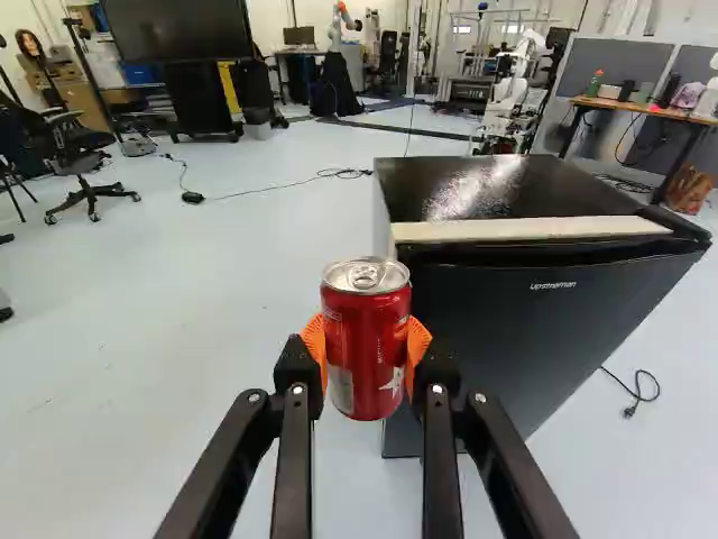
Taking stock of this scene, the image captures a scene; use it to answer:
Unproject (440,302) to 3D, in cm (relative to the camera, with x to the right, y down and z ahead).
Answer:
(10.7, 3.1, 41.5)

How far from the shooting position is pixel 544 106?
9.487 ft

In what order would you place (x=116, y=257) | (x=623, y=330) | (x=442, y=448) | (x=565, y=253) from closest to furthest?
(x=442, y=448) < (x=565, y=253) < (x=623, y=330) < (x=116, y=257)

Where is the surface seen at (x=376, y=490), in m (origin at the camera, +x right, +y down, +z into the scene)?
(0.016, 0.592, 0.765)

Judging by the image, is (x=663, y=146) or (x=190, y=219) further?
(x=663, y=146)

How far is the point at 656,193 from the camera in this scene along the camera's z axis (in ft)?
7.786

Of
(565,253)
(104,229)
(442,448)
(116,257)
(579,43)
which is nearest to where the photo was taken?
(442,448)

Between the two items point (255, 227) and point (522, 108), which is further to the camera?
point (522, 108)

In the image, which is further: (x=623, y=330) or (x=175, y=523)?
(x=623, y=330)

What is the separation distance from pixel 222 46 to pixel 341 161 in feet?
5.714

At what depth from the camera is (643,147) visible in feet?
8.464

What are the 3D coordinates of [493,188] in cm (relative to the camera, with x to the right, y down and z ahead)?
(24.4, -18.9, 53.4)

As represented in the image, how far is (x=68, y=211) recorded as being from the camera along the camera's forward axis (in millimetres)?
2150

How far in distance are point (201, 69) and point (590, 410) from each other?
4.738 meters

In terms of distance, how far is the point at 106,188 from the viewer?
2.281 metres

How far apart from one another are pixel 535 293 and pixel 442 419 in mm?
375

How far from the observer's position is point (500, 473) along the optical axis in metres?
0.097

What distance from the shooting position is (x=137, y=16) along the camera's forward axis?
104.83 inches

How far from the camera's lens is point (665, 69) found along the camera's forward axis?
2147mm

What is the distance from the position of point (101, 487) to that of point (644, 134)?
172.55 inches

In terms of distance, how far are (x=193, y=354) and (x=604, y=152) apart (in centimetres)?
402.1

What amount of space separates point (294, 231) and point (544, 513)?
1.948 m

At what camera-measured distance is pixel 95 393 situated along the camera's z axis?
954mm
